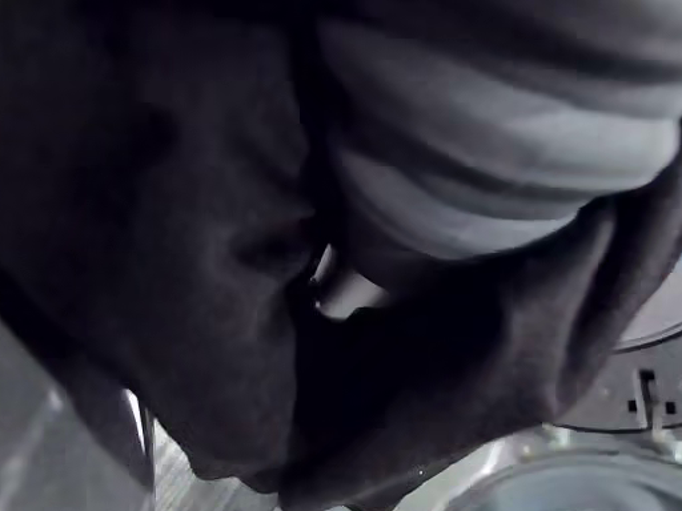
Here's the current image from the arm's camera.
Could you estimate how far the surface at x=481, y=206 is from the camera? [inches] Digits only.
2.7
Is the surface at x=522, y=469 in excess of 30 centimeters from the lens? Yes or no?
yes
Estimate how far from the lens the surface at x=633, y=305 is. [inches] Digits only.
2.7
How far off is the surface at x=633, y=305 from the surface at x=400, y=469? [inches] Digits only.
2.1
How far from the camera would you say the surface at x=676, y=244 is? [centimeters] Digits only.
7.0
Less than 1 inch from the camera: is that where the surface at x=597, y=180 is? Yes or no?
no
